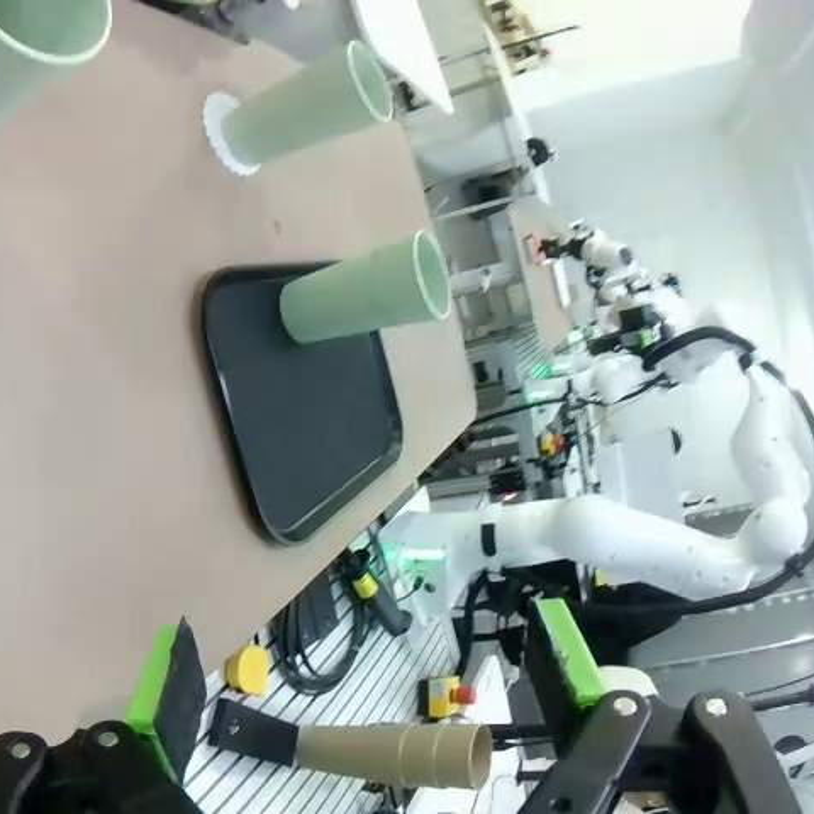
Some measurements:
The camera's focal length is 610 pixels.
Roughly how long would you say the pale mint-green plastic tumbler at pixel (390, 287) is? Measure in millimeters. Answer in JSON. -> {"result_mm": 171}
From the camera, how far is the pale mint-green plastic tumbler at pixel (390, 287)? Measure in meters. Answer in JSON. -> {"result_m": 0.550}
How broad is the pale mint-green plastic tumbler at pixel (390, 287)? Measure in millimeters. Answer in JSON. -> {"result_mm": 71}
